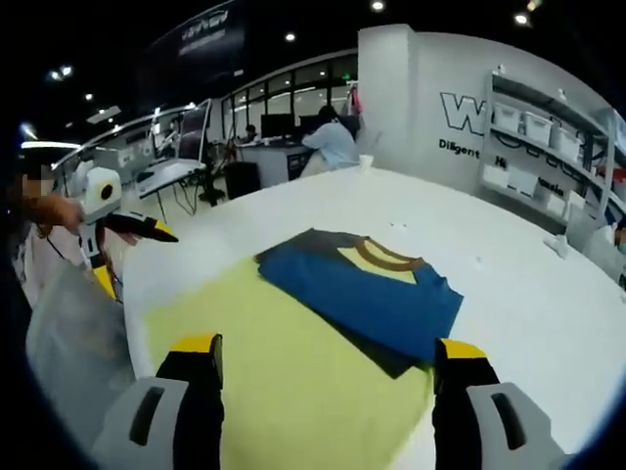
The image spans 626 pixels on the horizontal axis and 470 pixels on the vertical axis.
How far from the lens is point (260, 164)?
2342mm

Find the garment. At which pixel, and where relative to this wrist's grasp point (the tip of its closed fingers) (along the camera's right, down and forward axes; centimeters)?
(362, 294), offset (4.4, 1.7, 16.5)

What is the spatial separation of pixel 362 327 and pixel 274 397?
13.6cm

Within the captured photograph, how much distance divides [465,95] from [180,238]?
2808 mm

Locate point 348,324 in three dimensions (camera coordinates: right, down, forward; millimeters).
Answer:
(31, 101, 249)

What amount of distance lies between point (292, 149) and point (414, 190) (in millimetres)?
1704

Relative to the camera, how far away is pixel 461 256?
1.246 ft

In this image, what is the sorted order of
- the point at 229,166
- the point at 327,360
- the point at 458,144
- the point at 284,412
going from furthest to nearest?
the point at 229,166 > the point at 458,144 > the point at 327,360 > the point at 284,412

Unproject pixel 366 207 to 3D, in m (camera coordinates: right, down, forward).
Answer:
(0.120, -0.108, 0.580)

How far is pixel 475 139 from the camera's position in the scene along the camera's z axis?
1.665 metres

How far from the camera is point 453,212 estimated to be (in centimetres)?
58.2

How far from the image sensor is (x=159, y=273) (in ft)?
1.053

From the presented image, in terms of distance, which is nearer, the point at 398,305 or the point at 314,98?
the point at 398,305

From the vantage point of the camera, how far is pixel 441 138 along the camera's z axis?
76.75 inches

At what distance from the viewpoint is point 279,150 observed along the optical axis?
2073 millimetres

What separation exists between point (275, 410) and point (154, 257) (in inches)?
17.03

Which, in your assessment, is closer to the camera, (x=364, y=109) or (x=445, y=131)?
(x=445, y=131)

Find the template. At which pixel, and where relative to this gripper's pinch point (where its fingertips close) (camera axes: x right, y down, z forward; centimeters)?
(284, 382), offset (-5.4, 9.2, 5.7)

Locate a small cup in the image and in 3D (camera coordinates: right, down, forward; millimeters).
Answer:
(366, 163), at (201, -392, 926)

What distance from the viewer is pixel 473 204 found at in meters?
0.675
